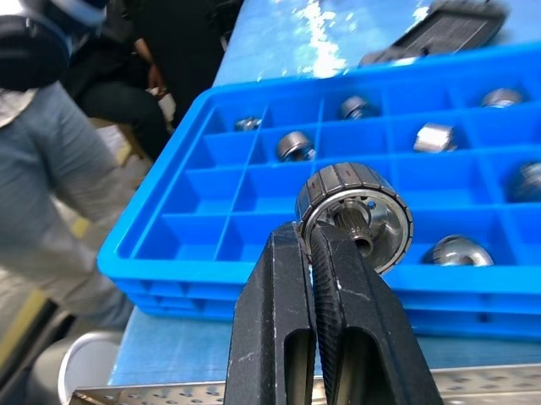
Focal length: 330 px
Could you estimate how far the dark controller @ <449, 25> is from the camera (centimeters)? 39.3cm
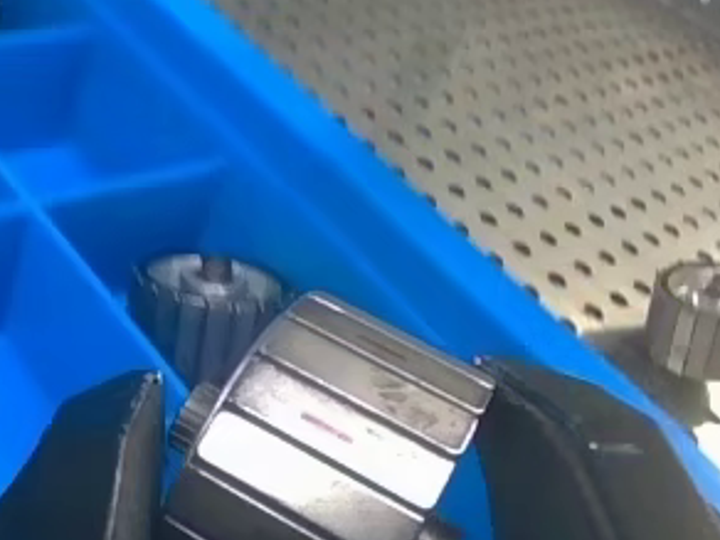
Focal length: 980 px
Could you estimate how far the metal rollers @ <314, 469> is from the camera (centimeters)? 8.3cm
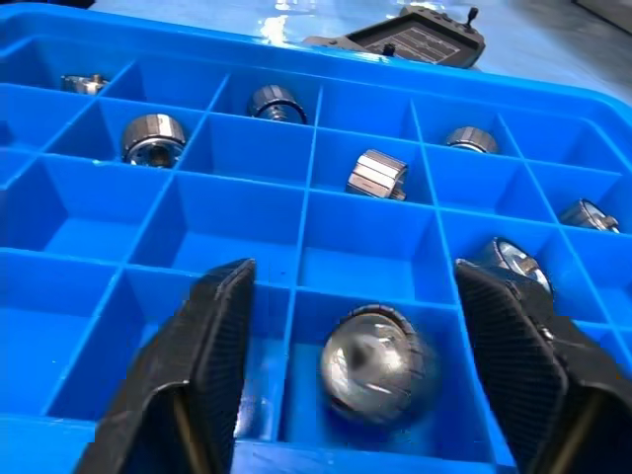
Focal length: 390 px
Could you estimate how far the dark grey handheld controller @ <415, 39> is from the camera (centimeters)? 35.8cm
